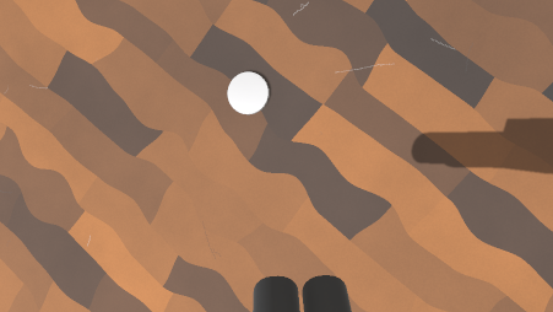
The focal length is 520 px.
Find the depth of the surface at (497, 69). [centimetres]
23.2 cm from the camera.
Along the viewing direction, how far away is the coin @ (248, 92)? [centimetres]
25.6 cm or so.
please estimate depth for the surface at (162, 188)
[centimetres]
Roughly 27.0 cm from the viewpoint.
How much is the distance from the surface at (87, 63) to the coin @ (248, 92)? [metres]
I get 0.091 m.
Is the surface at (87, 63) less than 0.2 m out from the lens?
No.
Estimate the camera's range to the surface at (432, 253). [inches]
9.4 in or so.
